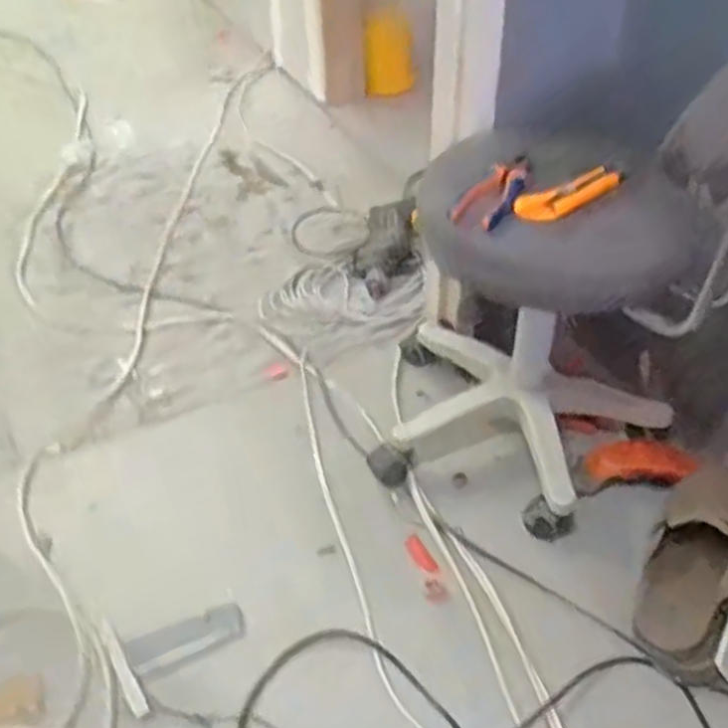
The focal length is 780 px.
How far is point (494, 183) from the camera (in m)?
0.86
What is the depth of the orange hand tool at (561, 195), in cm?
87.4
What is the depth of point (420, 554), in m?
0.99
